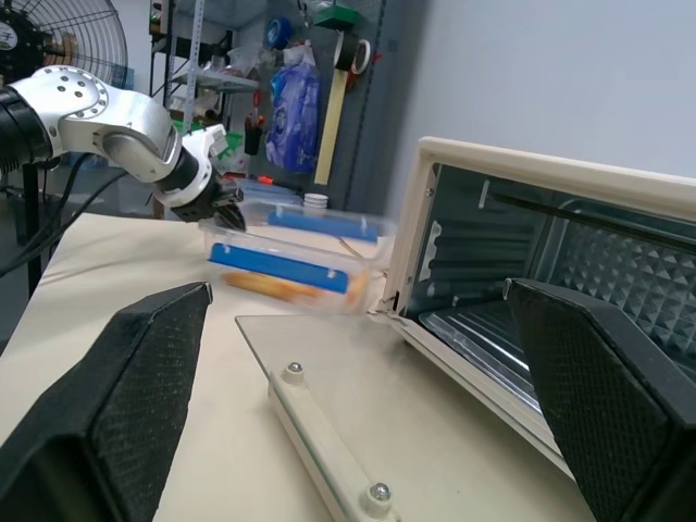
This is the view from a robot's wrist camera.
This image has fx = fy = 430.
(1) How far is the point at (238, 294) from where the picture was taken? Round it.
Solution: Judging by eye, the point at (238, 294) is 50cm from the camera.
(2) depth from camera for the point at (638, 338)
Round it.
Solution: The distance between the lens and the point at (638, 338) is 7cm.
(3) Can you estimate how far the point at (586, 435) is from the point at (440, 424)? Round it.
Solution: distance from the point at (440, 424) to the point at (586, 435) is roughly 26cm
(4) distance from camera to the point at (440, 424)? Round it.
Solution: Looking through the camera, the point at (440, 424) is about 32cm away.
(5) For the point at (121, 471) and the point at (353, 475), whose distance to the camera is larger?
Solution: Between the point at (353, 475) and the point at (121, 471), the one that lies farther from the camera is the point at (353, 475).
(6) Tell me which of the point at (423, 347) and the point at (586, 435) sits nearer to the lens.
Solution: Measured from the camera, the closer of the point at (423, 347) and the point at (586, 435) is the point at (586, 435).
